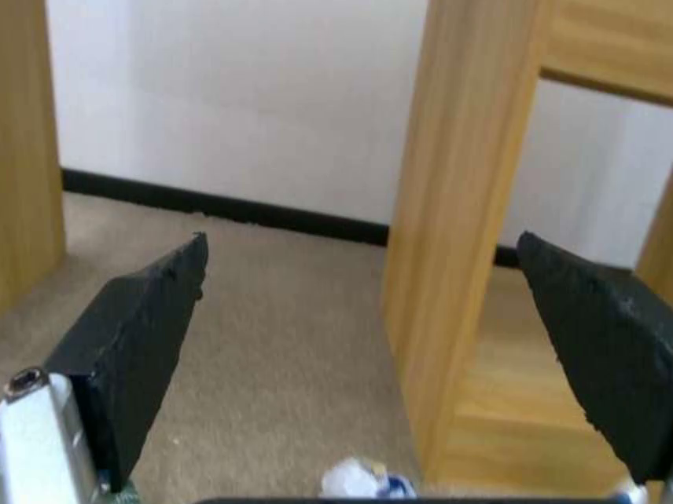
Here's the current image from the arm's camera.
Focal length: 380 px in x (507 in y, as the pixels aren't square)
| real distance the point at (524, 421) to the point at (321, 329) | 0.37 meters |
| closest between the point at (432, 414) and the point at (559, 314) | the point at (559, 314) |
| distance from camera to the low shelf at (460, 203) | 0.43 meters |
